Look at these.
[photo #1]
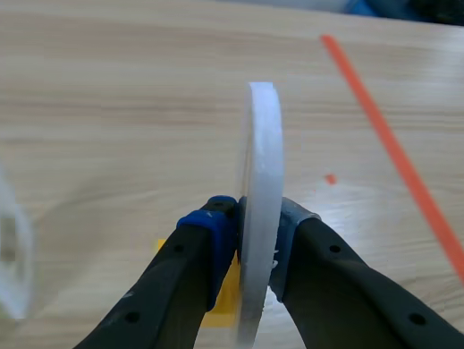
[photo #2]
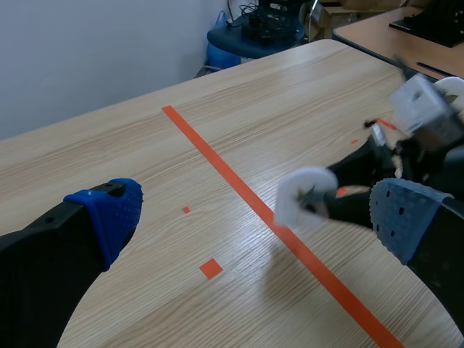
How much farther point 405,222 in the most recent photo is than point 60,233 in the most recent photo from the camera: 2.1 centimetres.
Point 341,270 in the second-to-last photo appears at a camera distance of 10.0 centimetres.
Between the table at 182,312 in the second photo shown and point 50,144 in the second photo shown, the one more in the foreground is the table at 182,312 in the second photo shown.
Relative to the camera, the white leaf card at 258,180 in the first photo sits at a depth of 10.2 centimetres.
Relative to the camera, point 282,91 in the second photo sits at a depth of 59.0 centimetres.
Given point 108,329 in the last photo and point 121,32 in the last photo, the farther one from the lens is point 121,32 in the last photo.
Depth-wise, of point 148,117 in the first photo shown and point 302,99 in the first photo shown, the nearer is point 148,117 in the first photo shown.
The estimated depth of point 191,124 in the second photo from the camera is 50.9 centimetres.
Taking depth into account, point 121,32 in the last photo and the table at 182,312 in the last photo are 119.6 centimetres apart.
